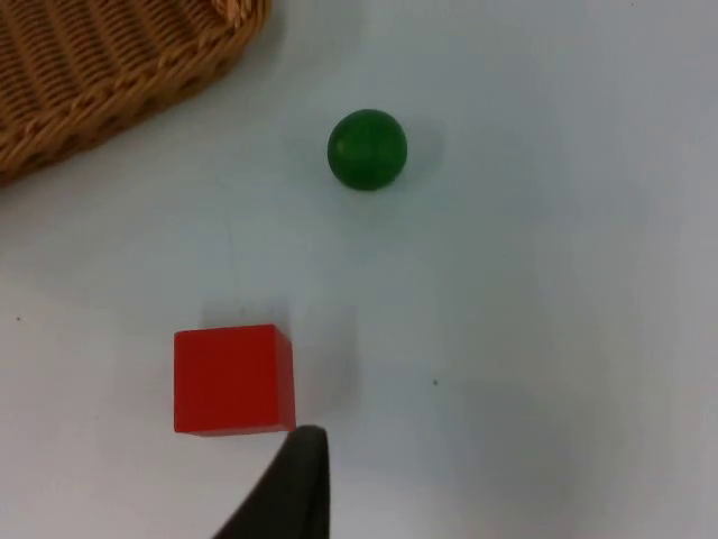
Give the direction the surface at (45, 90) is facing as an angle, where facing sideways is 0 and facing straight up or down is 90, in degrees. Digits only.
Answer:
89
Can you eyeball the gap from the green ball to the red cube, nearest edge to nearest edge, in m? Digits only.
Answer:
0.090
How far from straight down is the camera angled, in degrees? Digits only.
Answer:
18
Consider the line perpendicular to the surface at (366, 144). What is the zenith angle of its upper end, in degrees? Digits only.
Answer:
13
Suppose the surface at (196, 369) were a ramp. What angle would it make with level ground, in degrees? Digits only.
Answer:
2
